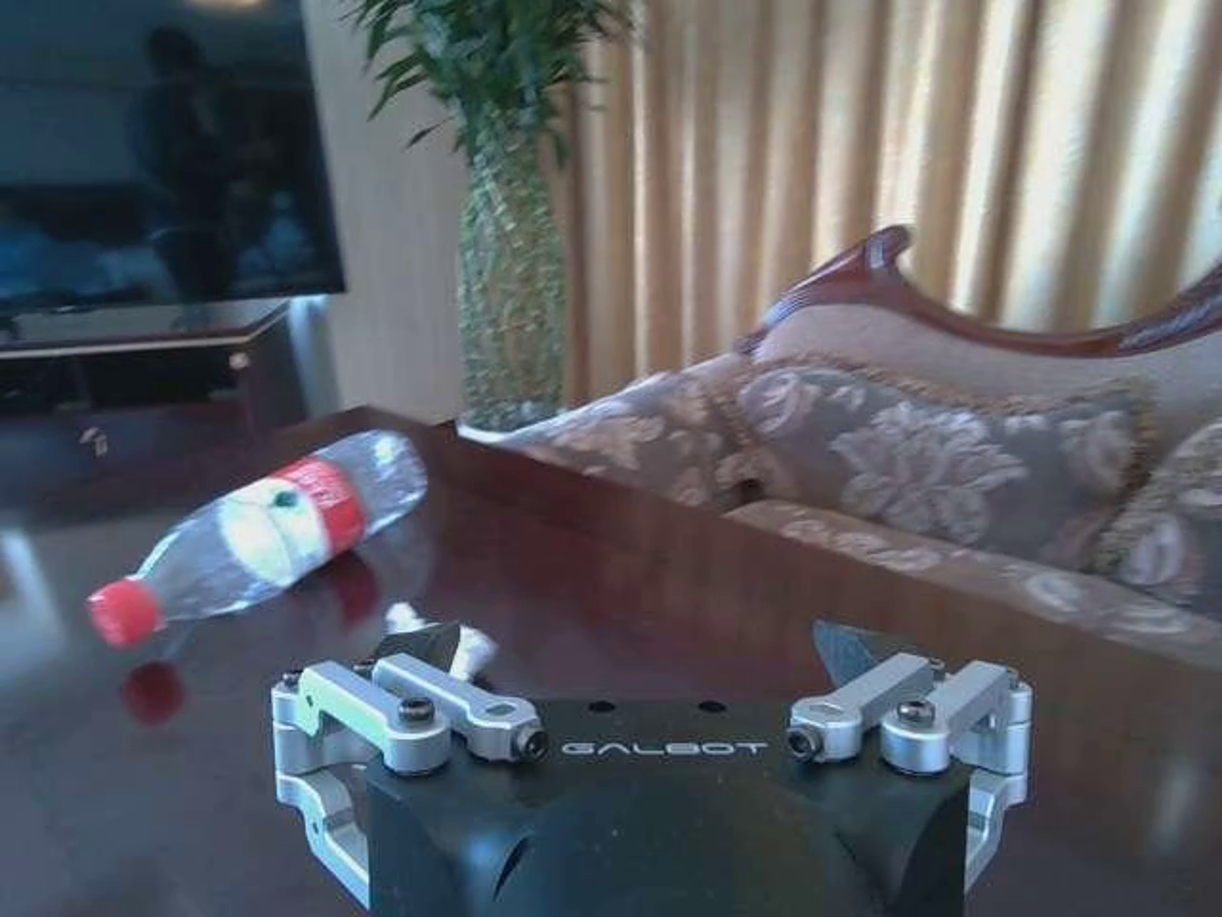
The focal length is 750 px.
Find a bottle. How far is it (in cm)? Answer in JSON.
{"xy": [270, 537], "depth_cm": 42.4}
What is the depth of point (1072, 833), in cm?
26.6
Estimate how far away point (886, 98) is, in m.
1.961
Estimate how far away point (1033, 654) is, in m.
0.359
